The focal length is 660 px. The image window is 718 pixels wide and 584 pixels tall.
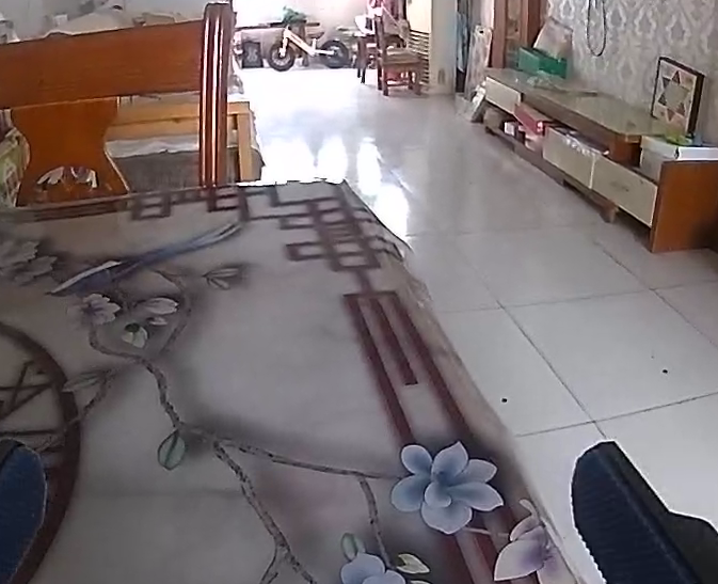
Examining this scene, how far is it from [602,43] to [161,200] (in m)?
3.145

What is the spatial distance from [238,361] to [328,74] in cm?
518.5

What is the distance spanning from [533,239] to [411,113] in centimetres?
213.3

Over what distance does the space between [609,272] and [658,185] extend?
42.1cm

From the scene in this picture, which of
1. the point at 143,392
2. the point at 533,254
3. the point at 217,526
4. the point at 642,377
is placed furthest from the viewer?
the point at 533,254

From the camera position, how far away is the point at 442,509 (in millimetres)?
314

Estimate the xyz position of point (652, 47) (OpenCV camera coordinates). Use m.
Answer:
(1.422, -1.145, 2.765)

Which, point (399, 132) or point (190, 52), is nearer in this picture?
point (190, 52)

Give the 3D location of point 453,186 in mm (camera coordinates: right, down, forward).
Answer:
(453, -497, 3072)

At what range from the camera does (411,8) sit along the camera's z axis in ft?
16.173

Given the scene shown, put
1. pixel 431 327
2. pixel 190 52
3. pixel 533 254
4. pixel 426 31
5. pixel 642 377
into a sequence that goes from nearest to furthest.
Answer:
1. pixel 431 327
2. pixel 190 52
3. pixel 642 377
4. pixel 533 254
5. pixel 426 31

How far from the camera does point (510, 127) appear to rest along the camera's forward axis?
11.815ft

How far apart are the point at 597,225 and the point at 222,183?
2.232 meters

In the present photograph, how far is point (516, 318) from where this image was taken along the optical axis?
6.496ft

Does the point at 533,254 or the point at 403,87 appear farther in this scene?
the point at 403,87

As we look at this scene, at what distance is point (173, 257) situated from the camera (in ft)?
1.866

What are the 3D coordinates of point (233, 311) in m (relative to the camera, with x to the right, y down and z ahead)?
(-0.094, 0.015, 0.487)

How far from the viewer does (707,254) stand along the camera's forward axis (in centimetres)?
239.9

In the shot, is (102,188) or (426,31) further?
(426,31)

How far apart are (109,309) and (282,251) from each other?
16.7 cm

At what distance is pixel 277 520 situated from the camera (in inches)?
12.07

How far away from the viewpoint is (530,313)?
6.596ft

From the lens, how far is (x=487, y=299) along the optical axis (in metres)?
2.084
